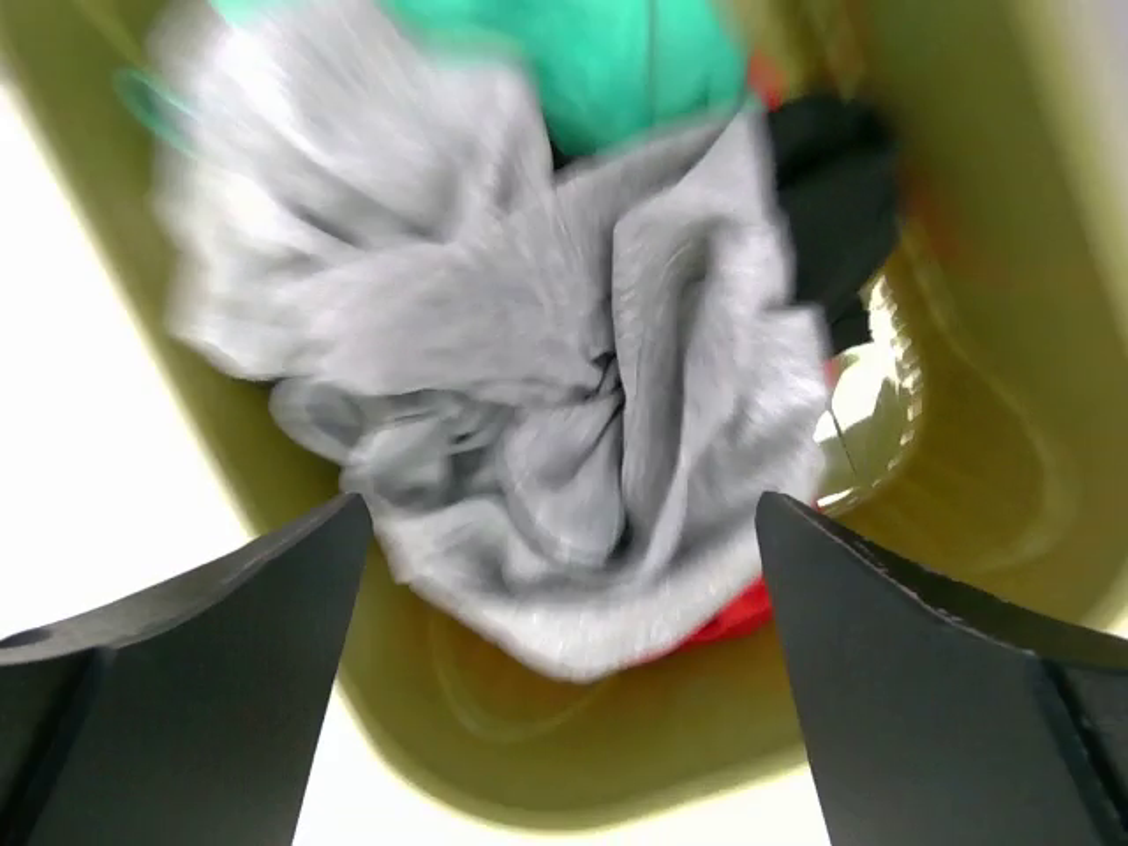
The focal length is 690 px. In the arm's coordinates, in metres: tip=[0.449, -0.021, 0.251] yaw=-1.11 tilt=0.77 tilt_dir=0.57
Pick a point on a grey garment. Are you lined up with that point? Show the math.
Grey garment: pixel (557, 374)
Spot straight below the gripper: (585, 464)
Offset right in the image: about -0.007 m
Offset up in the image: about 0.028 m
Image right, in the arm's axes = (cos(yaw), sin(yaw)) = (cos(-1.11), sin(-1.11)) = (0.445, -0.896)
Image up, in the arm's axes = (-sin(yaw), cos(yaw)) = (0.896, 0.445)
Move = offset right * image right + offset up * image up = -0.007 * (0.445, -0.896) + 0.028 * (0.896, 0.445) = (0.022, 0.019) m
New position = tip + move = (0.449, -0.021) + (0.022, 0.019) = (0.471, -0.002) m
Distance to move = sqrt(0.022^2 + 0.019^2) = 0.029 m
Lined up (within 0.02 m)? 0.029 >= 0.02, so no
